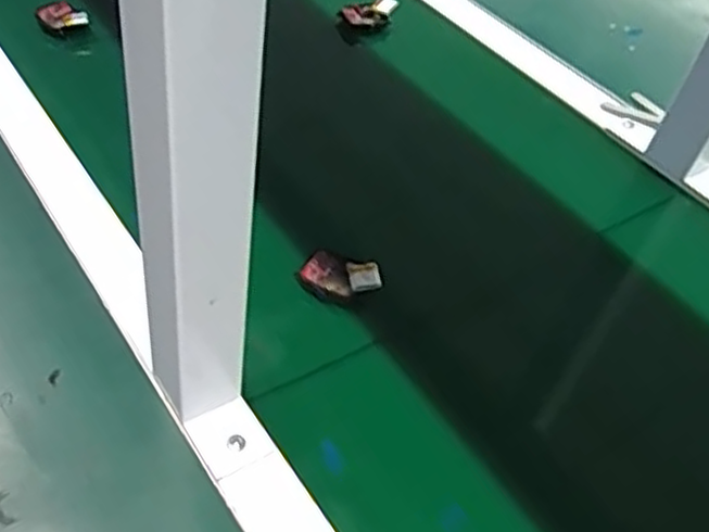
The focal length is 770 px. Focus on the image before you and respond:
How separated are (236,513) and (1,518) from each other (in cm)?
12.2

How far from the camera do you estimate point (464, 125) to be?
30.27 inches

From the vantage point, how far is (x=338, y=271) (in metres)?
0.53

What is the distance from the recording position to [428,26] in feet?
2.48

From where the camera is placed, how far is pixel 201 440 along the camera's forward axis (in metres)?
0.42

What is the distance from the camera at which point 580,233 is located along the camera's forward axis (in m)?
0.77

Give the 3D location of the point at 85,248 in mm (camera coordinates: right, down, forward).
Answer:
(-524, -34, 1428)

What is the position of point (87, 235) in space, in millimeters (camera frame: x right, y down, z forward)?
(-515, -59, 1417)

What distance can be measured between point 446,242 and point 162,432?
44.8cm

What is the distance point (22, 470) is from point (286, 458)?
145 millimetres

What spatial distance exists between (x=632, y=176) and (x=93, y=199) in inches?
40.25

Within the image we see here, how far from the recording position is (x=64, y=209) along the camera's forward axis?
4.551 ft

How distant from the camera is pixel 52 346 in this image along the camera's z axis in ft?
1.47

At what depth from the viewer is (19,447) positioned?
0.40 m

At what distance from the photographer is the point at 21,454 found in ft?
1.31

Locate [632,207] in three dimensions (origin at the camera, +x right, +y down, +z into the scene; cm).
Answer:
(22.2, -4.6, 66.5)

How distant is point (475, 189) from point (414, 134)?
82 millimetres
